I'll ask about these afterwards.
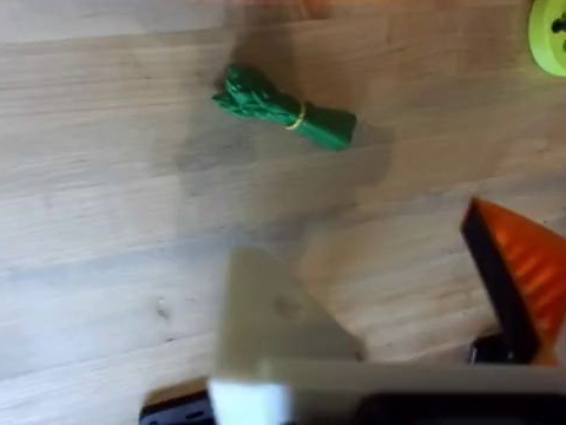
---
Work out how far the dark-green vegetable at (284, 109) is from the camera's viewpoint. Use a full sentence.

The dark-green vegetable at (284, 109) appears at a camera distance of 28.4 centimetres.

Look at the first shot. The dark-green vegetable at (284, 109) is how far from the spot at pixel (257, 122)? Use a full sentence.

The straight-line distance between the spot at pixel (257, 122) and the dark-green vegetable at (284, 109) is 3.2 centimetres.

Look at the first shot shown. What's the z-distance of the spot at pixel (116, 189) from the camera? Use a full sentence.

The distance between the lens and the spot at pixel (116, 189) is 29.6 centimetres.

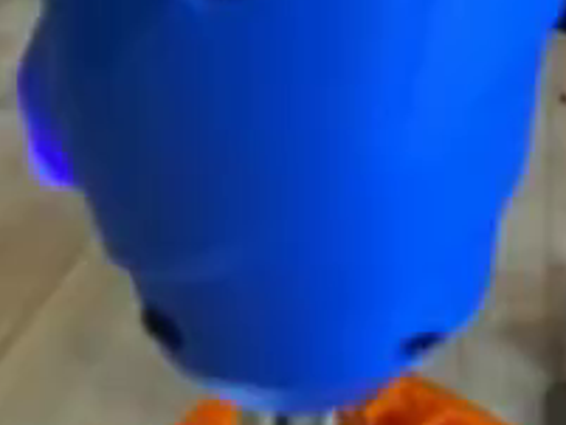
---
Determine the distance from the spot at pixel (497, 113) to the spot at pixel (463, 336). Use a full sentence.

The distance of the spot at pixel (497, 113) from the spot at pixel (463, 336) is about 42.7 centimetres.

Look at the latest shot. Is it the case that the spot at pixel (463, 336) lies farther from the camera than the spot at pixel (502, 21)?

yes

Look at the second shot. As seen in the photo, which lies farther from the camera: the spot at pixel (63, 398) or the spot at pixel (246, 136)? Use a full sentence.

Depth comparison of the spot at pixel (63, 398) and the spot at pixel (246, 136): the farther is the spot at pixel (63, 398).

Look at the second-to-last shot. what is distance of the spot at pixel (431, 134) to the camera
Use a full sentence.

Along the camera's viewing axis, the spot at pixel (431, 134) is 34.5 centimetres out.

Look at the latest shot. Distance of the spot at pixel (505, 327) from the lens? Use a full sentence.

The spot at pixel (505, 327) has a depth from the camera of 54.1 centimetres.

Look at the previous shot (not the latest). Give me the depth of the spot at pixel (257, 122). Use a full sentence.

The estimated depth of the spot at pixel (257, 122) from the camera is 30.8 centimetres.

